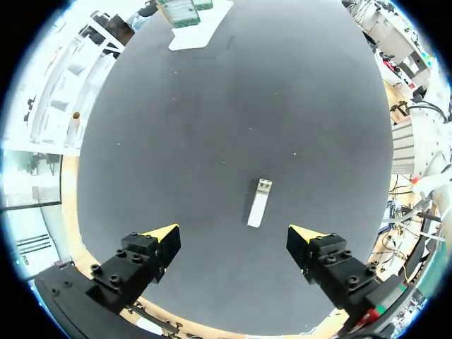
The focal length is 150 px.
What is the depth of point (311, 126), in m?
0.17
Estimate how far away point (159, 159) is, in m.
0.19
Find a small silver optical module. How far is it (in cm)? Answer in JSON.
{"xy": [258, 204], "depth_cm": 16.7}
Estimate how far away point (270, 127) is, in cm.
17.5
